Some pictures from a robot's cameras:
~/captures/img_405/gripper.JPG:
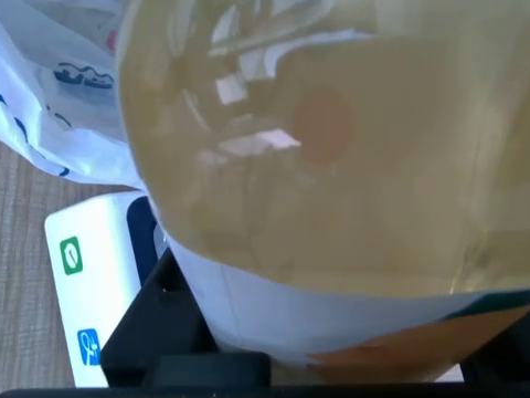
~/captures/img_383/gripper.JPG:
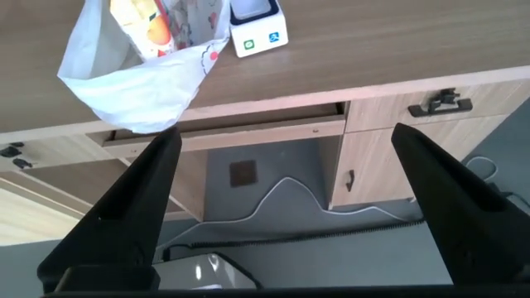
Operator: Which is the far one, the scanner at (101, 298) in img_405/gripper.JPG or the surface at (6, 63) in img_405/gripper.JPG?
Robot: the scanner at (101, 298) in img_405/gripper.JPG
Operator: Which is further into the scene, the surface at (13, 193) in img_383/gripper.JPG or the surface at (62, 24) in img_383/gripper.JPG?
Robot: the surface at (13, 193) in img_383/gripper.JPG
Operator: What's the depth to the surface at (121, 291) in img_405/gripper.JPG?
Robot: 17.7 centimeters
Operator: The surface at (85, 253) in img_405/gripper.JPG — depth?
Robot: 18.7 centimeters
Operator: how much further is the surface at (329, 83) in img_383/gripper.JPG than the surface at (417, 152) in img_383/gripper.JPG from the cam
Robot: 30.3 centimeters
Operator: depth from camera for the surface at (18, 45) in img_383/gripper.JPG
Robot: 54.8 centimeters
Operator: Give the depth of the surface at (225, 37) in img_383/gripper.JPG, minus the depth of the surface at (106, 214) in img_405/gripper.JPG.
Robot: 24.7 centimeters
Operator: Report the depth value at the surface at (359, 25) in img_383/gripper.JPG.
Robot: 46.3 centimeters
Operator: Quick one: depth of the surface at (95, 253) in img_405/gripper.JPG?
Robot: 18.4 centimeters
